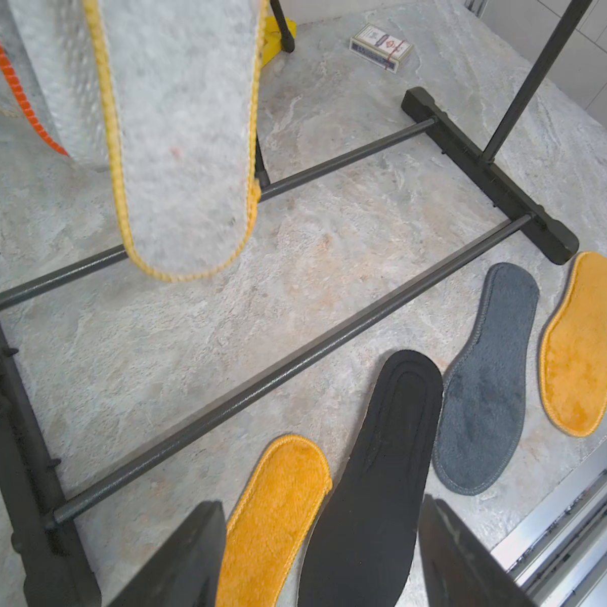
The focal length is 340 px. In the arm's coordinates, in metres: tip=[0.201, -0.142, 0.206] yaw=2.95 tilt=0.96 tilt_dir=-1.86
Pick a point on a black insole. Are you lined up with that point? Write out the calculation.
Black insole: pixel (362, 536)
Spot straight below the gripper: (289, 509)
Error right in the image ≈ 0.058 m
Error up in the image ≈ -0.017 m
Image right, in the arm's axes = (cos(yaw), sin(yaw)) = (cos(2.95), sin(2.95)) = (-0.982, 0.190)
Image up, in the arm's axes = (-sin(yaw), cos(yaw)) = (-0.190, -0.982)
Move = error right × image right + error up × image up = 0.058 × (-0.982, 0.190) + (-0.017) × (-0.190, -0.982) = (-0.054, 0.028) m
Target = tip + move = (0.201, -0.142) + (-0.054, 0.028) = (0.147, -0.114) m
Length of the move = √((-0.054)² + 0.028²) = 0.061 m
Lined up (within 0.02 m)? 0.061 ≥ 0.02, so no
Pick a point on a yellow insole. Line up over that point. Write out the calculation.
Yellow insole: pixel (575, 350)
Spot straight below the gripper: (289, 509)
Error right in the image ≈ 0.302 m
Error up in the image ≈ 0.141 m
Image right, in the arm's axes = (cos(yaw), sin(yaw)) = (cos(2.95), sin(2.95)) = (-0.982, 0.190)
Image up, in the arm's axes = (-sin(yaw), cos(yaw)) = (-0.190, -0.982)
Move = error right × image right + error up × image up = 0.302 × (-0.982, 0.190) + 0.141 × (-0.190, -0.982) = (-0.323, -0.081) m
Target = tip + move = (0.201, -0.142) + (-0.323, -0.081) = (-0.122, -0.223) m
Length of the move = √((-0.323)² + (-0.081)²) = 0.333 m
Lined up before moving (within 0.02 m)? 0.333 ≥ 0.02, so no
